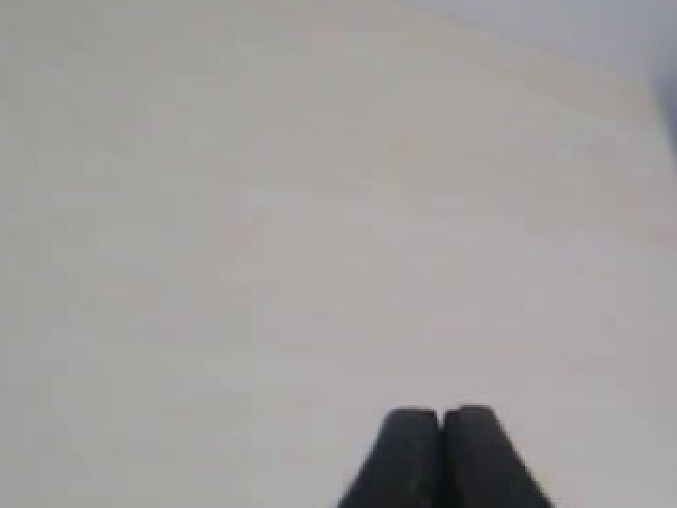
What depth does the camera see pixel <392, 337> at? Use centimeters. 43.2
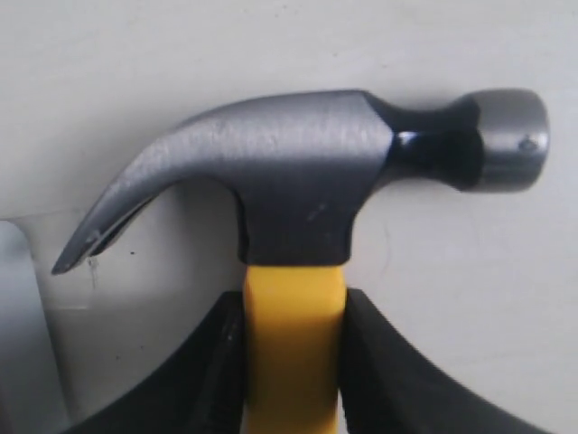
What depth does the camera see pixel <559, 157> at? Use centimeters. 11.4
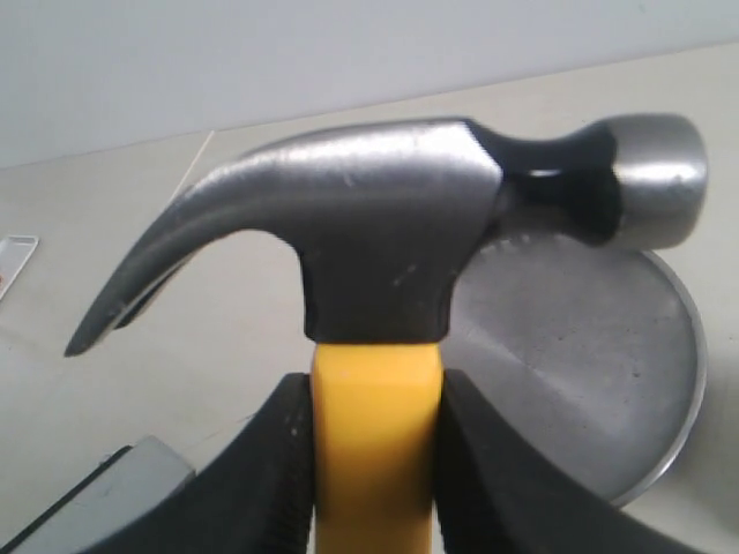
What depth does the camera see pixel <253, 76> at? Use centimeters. 69.2
